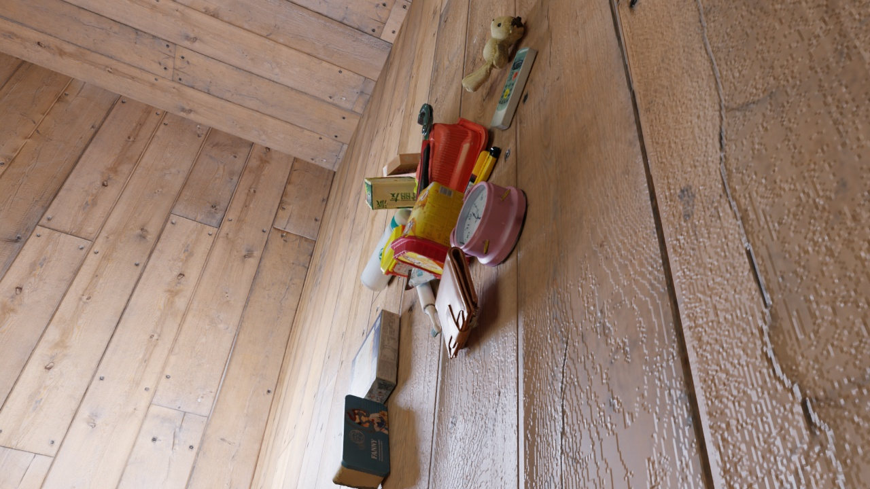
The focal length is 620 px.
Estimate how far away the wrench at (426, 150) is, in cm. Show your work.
Opposite edges: (425, 103), (424, 189)
Real span across the view ≈ 15.6 cm
Span in pixels = √((425 - 424)² + (189 - 103)²) = 86 px
Depth = focal length × real span / span in pixels = 620 × 15.6 / 86 = 112.5 cm
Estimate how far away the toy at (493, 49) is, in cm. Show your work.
Opposite edges: (513, 16), (474, 92)
Real span across the view ≈ 15.5 cm
Span in pixels = √((513 - 474)² + (92 - 16)²) = 85 px
Depth = focal length × real span / span in pixels = 620 × 15.5 / 85 = 113.1 cm
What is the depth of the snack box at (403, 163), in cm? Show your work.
Opposite edges: (383, 166), (419, 162)
Real span across the view ≈ 8.5 cm
Span in pixels = √((419 - 383)² + (166 - 162)²) = 36 px
Depth = focal length × real span / span in pixels = 620 × 8.5 / 36 = 146.4 cm
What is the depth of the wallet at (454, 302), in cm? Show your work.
Opposite edges: (456, 247), (450, 358)
Real span across the view ≈ 15.4 cm
Span in pixels = √((456 - 450)² + (358 - 247)²) = 111 px
Depth = focal length × real span / span in pixels = 620 × 15.4 / 111 = 86.0 cm
